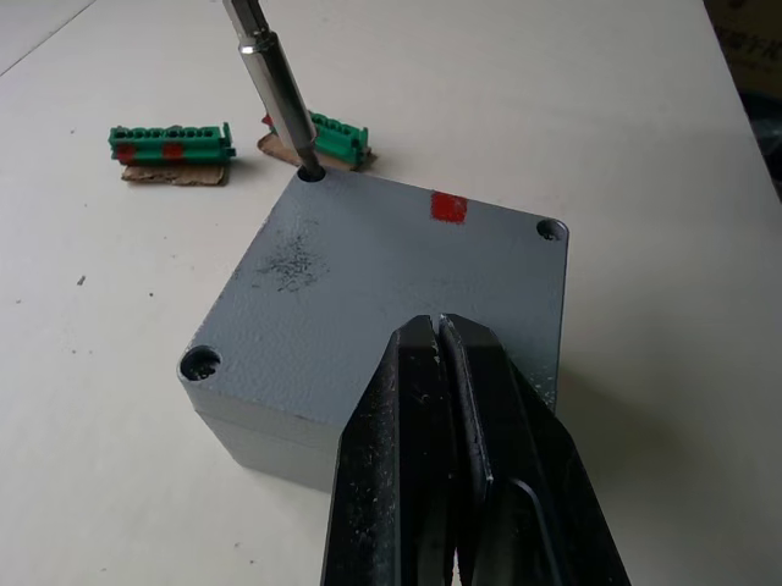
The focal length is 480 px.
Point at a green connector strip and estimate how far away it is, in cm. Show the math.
Position in the image: (175, 145)
Endpoints: (111, 146), (231, 142)
Apparent size = √((231 - 111)² + (146 - 142)²) = 120 px
Physical size ≈ 4.7 cm
Depth = focal length · physical size / apparent size = 480 · 4.7 / 120 = 18.8 cm
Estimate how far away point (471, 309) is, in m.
0.107
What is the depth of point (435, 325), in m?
0.104
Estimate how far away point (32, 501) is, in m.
0.131
